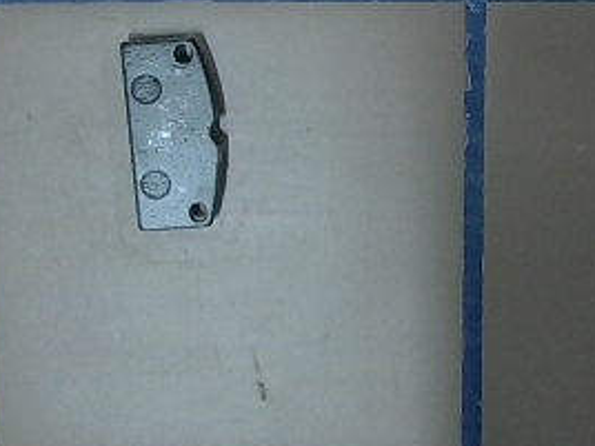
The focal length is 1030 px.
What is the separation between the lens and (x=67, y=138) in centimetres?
49.8

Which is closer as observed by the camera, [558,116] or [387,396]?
[558,116]

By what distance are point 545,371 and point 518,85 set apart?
0.467 ft

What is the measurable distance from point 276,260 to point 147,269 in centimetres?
6.2

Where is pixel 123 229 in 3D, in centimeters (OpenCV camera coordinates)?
(-8.3, 0.2, 50.7)

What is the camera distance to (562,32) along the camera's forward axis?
46.5 cm

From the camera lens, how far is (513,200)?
0.487 m

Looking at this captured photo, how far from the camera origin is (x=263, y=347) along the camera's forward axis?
0.516m

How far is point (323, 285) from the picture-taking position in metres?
0.506

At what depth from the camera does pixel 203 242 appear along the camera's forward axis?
50.5cm

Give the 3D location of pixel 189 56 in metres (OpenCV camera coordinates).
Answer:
(-0.049, -0.077, 0.476)

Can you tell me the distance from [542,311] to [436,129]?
0.341 feet

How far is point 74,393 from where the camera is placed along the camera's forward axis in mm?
530

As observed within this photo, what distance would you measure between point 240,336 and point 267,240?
1.96 inches

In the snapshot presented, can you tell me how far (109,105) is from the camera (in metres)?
0.492

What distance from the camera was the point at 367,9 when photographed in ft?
1.545

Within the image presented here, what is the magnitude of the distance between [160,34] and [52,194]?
93 mm

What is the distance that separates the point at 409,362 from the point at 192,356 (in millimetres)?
106

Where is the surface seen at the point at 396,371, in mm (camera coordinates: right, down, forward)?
(49, 73, 513)
